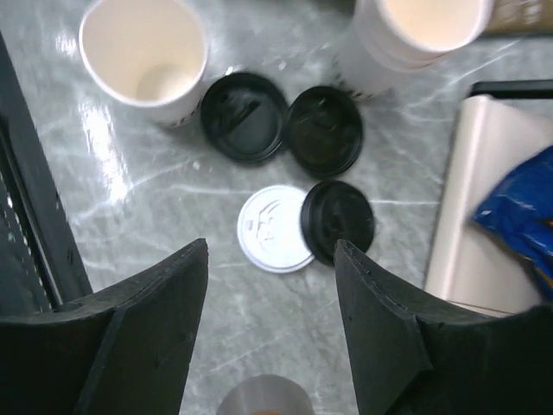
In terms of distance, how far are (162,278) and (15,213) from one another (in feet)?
1.02

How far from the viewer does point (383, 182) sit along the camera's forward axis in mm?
385

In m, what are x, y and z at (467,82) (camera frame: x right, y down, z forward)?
(0.224, -0.149, 0.408)

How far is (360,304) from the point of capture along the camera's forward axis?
97 millimetres

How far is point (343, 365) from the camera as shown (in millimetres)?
370

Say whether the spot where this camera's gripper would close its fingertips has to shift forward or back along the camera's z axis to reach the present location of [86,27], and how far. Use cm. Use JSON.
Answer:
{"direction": "forward", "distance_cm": 8.5}

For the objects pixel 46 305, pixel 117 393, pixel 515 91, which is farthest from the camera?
pixel 515 91

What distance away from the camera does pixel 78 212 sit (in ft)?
1.08

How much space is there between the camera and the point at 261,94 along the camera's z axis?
0.36 m

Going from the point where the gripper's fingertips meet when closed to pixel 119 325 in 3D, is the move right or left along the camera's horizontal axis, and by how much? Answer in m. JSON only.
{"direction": "left", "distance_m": 0.028}

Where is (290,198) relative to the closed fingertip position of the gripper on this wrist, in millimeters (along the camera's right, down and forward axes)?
(13, -26, 194)

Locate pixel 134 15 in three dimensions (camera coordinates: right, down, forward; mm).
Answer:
(-110, -141, 248)

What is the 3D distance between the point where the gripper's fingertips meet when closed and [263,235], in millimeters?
188

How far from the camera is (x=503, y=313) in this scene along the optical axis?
376 mm

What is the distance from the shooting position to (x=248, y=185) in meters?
0.36

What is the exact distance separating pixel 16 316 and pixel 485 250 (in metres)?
0.48

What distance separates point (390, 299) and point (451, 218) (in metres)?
0.33

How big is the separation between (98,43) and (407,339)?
275 millimetres

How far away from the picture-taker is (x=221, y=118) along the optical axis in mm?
346

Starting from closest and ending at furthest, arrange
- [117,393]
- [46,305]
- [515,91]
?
[117,393] → [46,305] → [515,91]

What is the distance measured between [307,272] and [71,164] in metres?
0.26

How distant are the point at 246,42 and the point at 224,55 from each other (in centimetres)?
2.9

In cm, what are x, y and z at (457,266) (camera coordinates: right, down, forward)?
(18.8, 6.5, 36.3)

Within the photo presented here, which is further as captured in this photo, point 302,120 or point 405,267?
point 405,267

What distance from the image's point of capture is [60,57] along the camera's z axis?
13.03 inches

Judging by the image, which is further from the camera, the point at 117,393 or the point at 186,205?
the point at 186,205

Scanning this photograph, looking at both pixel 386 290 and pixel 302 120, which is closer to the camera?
pixel 386 290
